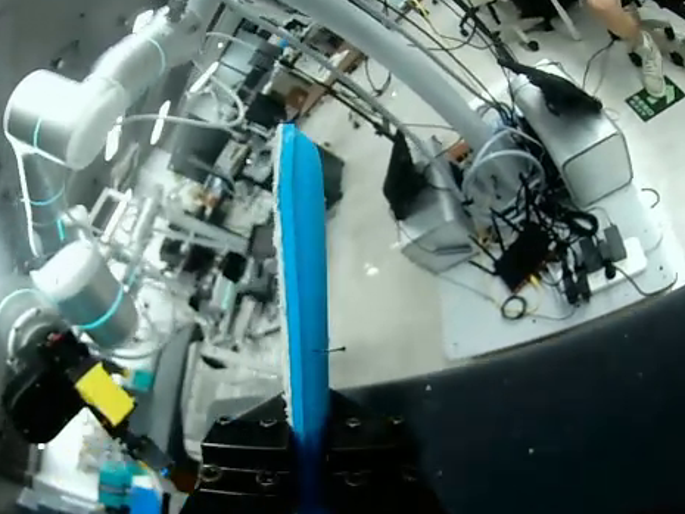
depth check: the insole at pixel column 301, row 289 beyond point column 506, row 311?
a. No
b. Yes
a
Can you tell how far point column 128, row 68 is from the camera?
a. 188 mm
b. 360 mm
b
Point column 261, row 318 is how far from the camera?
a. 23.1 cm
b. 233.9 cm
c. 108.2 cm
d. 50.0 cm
b
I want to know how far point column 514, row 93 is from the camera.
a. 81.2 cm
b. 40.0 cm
a
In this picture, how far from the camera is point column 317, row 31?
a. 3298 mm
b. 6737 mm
a
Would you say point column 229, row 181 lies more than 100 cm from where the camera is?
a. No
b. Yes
b
